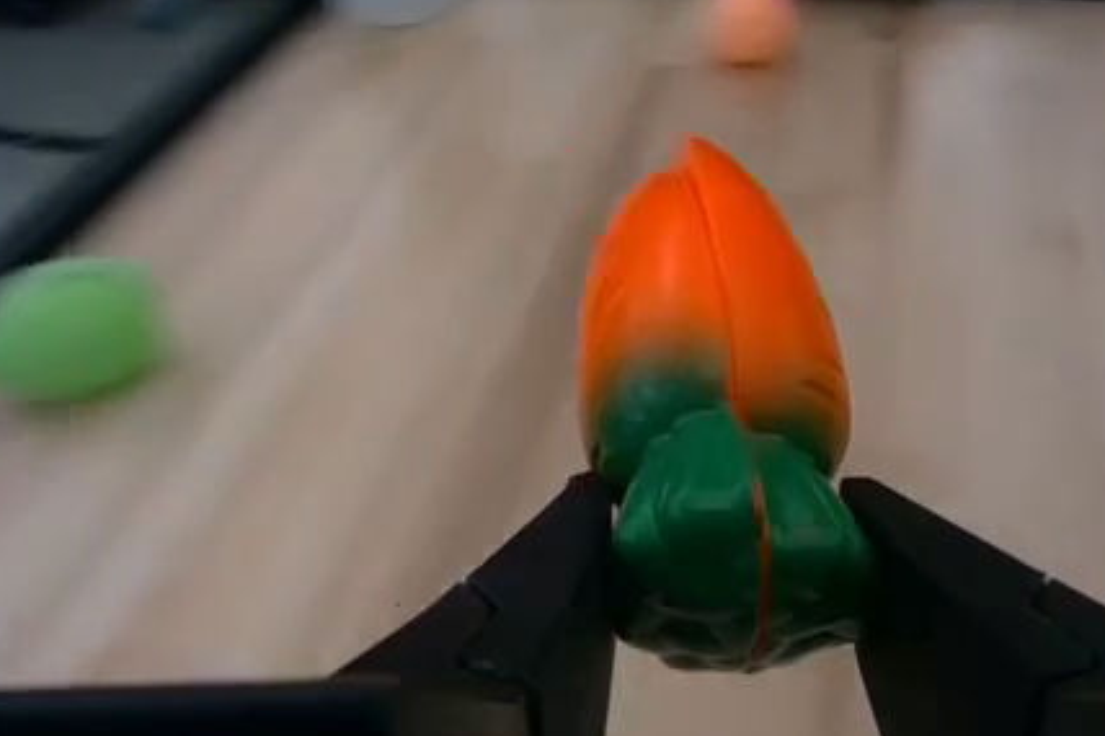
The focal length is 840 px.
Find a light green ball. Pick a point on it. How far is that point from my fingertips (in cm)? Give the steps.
Where the fingertips would meet: pixel (730, 523), depth ≈ 11.0 cm
Light green ball: pixel (60, 339), depth ≈ 32.7 cm
Forward = object depth − fingertip depth = 32.7 − 11.0 = 21.7 cm
Right of the fingertips ≈ -24.4 cm
Down from the fingertips ≈ -3.4 cm
Total distance = √(forward² + right² + down²) = √(21.7² + (-24.4)² + (-3.4)²) = 32.8 cm
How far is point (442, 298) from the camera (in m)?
0.376
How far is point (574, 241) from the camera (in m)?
0.397
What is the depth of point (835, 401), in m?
0.102
